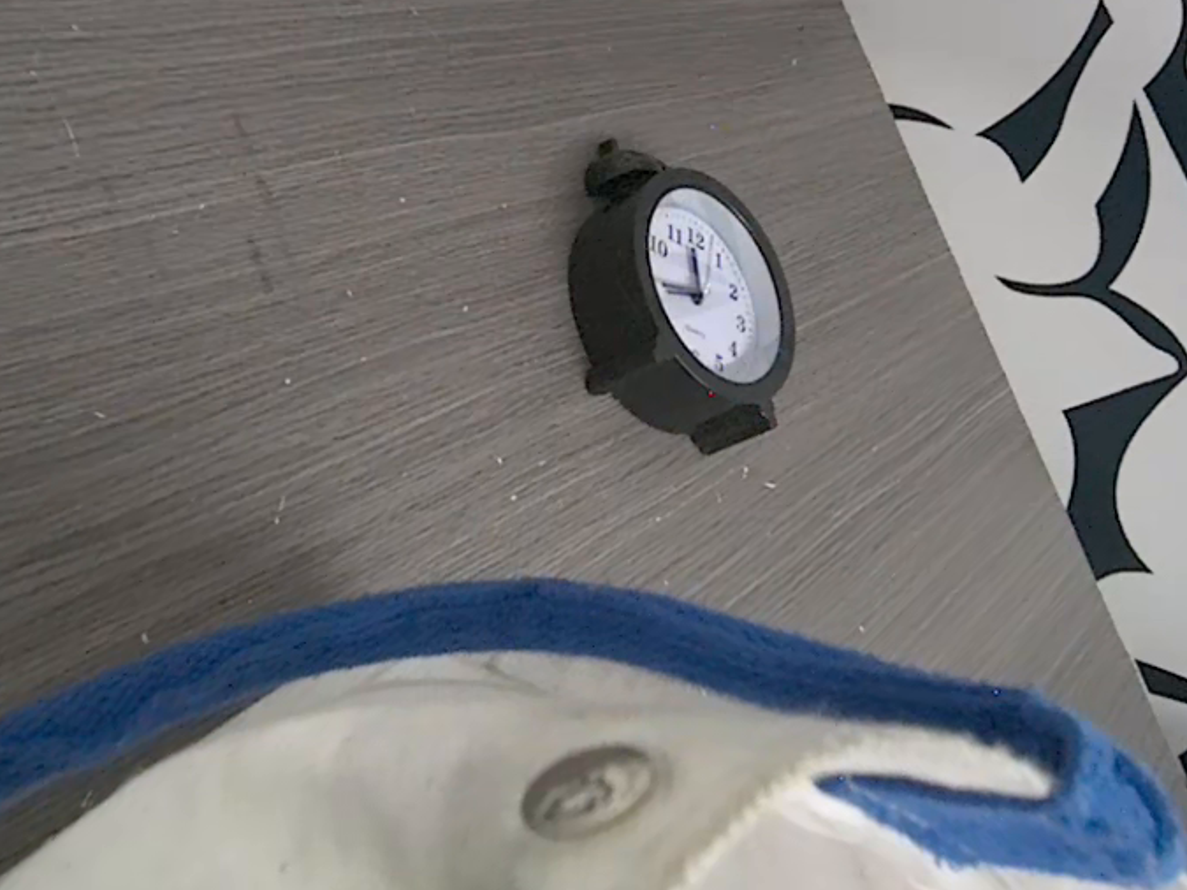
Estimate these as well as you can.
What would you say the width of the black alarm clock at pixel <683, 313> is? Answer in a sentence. The width of the black alarm clock at pixel <683, 313> is 10.7 centimetres.
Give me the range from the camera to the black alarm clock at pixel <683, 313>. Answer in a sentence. The black alarm clock at pixel <683, 313> appears at a camera distance of 48.6 centimetres.
